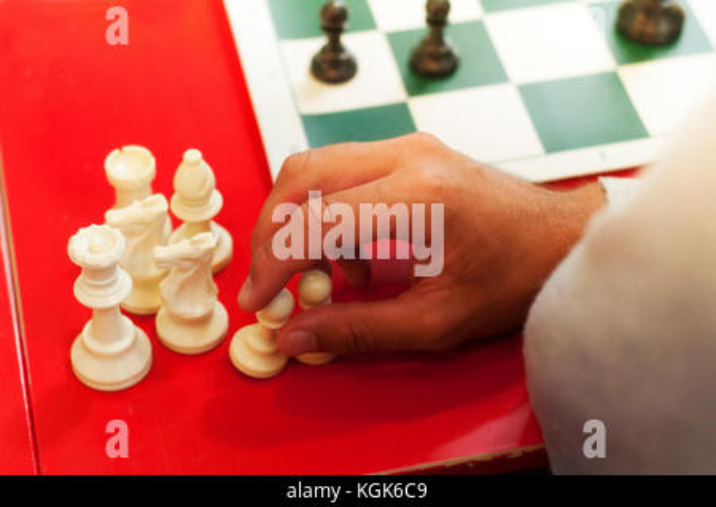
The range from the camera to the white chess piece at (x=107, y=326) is 62.5 centimeters.
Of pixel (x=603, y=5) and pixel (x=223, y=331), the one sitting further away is pixel (x=603, y=5).
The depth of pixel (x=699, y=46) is 84.6 centimeters.
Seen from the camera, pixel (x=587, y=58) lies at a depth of 82.8 centimeters.
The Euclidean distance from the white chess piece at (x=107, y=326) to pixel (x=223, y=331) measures 5.8 centimeters.
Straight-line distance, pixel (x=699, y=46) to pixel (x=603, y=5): 6.5 centimeters.
